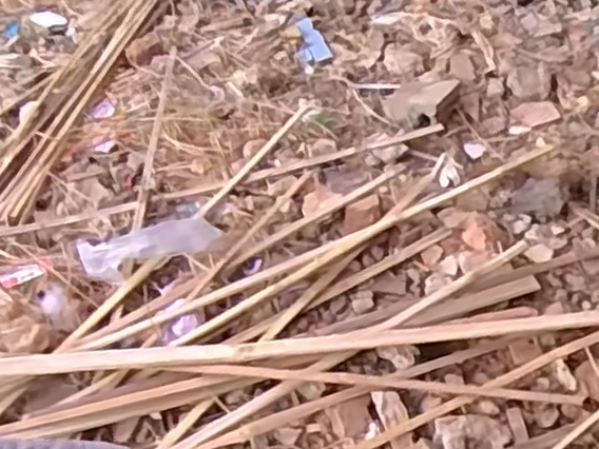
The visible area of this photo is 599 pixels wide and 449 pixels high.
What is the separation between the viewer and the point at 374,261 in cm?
116.6

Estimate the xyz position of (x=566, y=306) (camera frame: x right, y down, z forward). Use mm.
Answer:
(394, 121, 1140)

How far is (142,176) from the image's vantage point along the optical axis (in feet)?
4.42

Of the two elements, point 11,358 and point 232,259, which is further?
point 232,259

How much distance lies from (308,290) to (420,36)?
2.560 ft

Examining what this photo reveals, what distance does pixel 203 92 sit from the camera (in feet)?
5.03

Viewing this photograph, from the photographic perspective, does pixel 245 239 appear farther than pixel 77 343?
Yes

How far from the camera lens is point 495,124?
1.46 m

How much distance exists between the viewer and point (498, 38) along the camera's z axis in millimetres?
1678

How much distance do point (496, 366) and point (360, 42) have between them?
0.88 m

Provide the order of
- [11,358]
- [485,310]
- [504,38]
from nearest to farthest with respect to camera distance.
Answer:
[11,358]
[485,310]
[504,38]

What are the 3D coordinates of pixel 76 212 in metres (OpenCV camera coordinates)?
(-0.377, -0.021, 1.278)

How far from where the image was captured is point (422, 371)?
103.7 cm

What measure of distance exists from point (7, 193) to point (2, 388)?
17.26 inches

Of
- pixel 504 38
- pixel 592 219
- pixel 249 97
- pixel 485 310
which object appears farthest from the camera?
pixel 504 38

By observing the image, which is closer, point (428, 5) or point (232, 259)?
point (232, 259)

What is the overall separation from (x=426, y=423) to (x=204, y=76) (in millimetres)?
928

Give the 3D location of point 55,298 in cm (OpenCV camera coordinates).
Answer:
(-36.2, 11.0, 112.0)

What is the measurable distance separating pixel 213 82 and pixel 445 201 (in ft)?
1.99

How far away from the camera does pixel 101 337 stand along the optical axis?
103.7cm

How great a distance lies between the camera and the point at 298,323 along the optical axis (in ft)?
3.59

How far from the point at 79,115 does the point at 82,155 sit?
0.10m

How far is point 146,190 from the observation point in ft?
4.35
